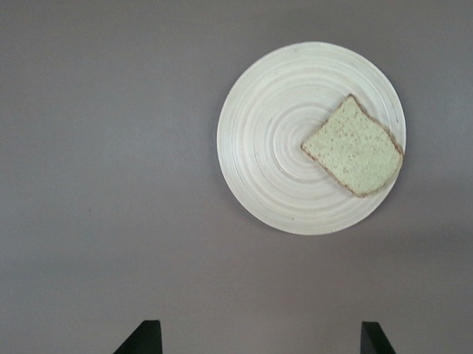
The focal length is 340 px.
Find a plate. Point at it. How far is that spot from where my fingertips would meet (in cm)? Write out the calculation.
Where the fingertips would meet: pixel (261, 341), depth ≈ 16.4 cm
Plate: pixel (290, 91), depth ≈ 55.2 cm
Ahead = object depth − fingertip depth = 55.2 − 16.4 = 38.8 cm
Right of the fingertips ≈ 2.4 cm
Down from the fingertips ≈ -26.2 cm
Total distance = √(ahead² + right² + down²) = √(38.8² + 2.4² + (-26.2)²) = 46.9 cm
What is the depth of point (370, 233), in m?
0.60
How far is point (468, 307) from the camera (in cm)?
60.6
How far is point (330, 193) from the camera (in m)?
0.58
